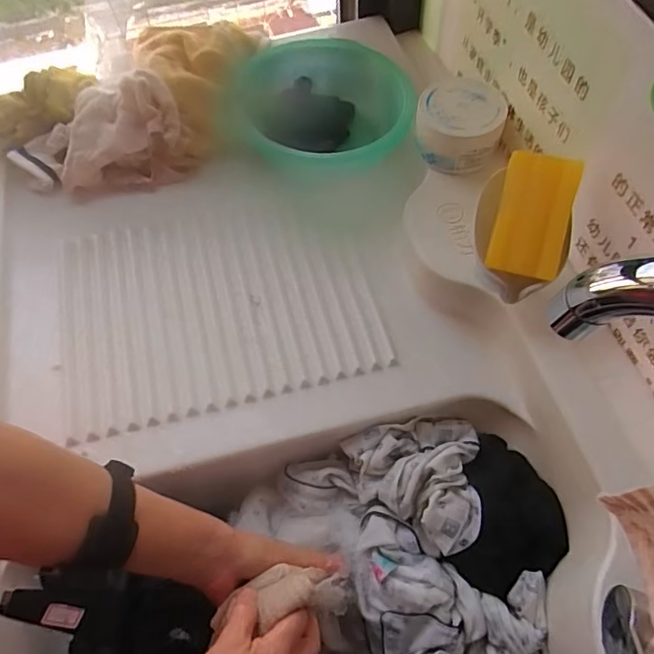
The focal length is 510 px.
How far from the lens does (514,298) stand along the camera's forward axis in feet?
1.54

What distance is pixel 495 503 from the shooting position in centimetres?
49.6

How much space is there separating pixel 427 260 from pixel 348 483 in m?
0.25

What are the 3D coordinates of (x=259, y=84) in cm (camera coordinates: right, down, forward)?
(-9.4, -33.9, 71.5)

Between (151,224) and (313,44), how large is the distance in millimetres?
333

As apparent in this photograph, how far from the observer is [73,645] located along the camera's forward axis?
0.47 meters

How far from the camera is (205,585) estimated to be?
42.6 centimetres

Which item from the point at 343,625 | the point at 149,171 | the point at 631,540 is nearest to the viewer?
the point at 631,540

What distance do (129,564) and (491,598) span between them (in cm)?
32.5

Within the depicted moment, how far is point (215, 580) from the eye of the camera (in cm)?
42.7

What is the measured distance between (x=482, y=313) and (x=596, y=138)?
7.29 inches

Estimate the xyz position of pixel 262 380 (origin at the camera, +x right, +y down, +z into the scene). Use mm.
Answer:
(-66, 55, 524)

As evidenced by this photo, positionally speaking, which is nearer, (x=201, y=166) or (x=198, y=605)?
(x=198, y=605)

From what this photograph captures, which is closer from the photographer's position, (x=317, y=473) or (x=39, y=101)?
(x=317, y=473)

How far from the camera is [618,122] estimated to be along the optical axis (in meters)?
0.42

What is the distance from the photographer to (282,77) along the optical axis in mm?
713

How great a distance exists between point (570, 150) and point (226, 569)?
48.6 centimetres

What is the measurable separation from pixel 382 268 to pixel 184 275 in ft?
0.74

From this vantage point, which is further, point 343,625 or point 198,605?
point 343,625

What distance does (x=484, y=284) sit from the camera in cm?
52.0

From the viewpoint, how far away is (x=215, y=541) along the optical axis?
0.43m

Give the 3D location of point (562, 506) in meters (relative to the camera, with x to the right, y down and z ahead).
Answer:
(0.221, 0.169, 0.481)

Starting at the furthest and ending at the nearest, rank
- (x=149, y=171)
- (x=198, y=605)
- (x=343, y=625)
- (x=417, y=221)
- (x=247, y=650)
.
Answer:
(x=149, y=171), (x=417, y=221), (x=343, y=625), (x=198, y=605), (x=247, y=650)
